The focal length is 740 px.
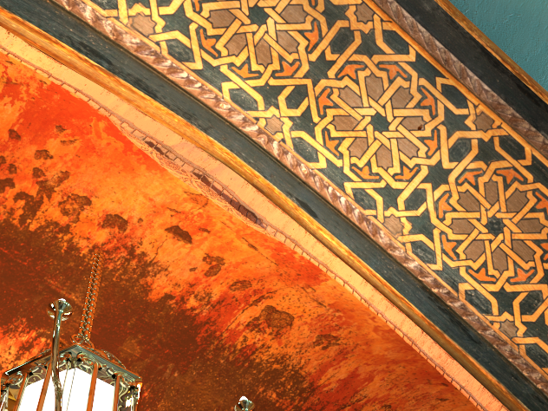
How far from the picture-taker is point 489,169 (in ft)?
10.5

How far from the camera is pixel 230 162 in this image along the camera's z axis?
3.37 meters

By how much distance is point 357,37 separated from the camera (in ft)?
10.7

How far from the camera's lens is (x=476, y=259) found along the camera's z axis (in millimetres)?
3201

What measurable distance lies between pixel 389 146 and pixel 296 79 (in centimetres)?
49

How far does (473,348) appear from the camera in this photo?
10.4ft

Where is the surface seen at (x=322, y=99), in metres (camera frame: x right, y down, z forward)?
(0.21, -0.45, 3.30)

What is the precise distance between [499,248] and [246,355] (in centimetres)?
203

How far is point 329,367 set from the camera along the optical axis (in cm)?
473

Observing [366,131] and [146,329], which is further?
[146,329]

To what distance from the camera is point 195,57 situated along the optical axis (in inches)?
123

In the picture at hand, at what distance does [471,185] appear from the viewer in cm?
321

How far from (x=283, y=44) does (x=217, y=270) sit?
1.57m

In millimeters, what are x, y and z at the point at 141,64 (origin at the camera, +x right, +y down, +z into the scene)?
(-492, -520, 3046)

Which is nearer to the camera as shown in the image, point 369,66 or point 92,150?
point 369,66

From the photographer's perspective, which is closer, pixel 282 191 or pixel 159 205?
pixel 282 191

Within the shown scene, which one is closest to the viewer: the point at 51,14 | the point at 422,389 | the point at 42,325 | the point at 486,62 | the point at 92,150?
the point at 51,14

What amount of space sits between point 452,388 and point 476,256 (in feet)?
5.77

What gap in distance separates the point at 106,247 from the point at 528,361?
2406mm

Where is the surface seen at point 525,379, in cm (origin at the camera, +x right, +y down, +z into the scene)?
(111, 76, 308)

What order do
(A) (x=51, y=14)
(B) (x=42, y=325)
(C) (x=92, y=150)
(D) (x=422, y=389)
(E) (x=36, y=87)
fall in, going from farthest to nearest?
(D) (x=422, y=389), (B) (x=42, y=325), (C) (x=92, y=150), (E) (x=36, y=87), (A) (x=51, y=14)

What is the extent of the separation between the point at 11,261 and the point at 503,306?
262cm

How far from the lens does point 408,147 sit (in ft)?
10.7
